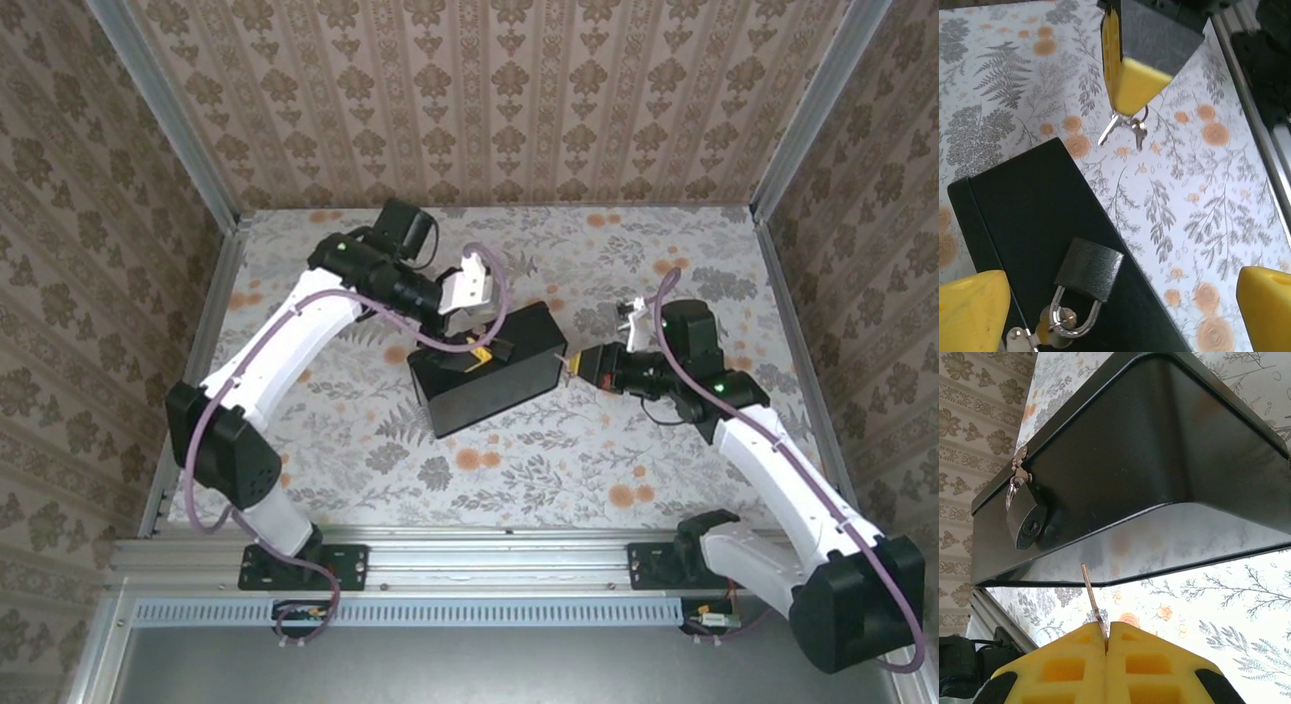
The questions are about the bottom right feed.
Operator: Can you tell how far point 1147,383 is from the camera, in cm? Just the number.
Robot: 12.2
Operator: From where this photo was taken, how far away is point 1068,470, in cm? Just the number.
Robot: 15.5
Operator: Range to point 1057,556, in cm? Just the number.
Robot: 17.3
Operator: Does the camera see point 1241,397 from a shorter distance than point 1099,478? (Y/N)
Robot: N
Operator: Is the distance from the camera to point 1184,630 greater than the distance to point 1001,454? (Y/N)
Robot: N
